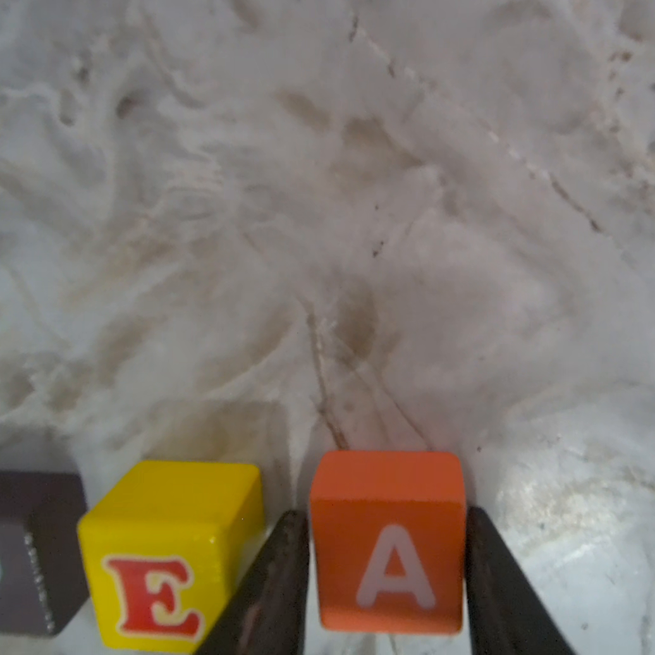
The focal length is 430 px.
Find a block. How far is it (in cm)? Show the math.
Position in the image: (390, 541)
Endpoints: (314, 541), (464, 543)
Apparent size = sqrt((464 - 314)^2 + (543 - 541)^2) = 150 px
Real size: about 2.9 cm
Depth = focal length * real size / apparent size = 430 * 2.9 / 150 = 8.3 cm
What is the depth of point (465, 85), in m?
0.076
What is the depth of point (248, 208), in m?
0.083
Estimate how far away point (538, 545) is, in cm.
9.6
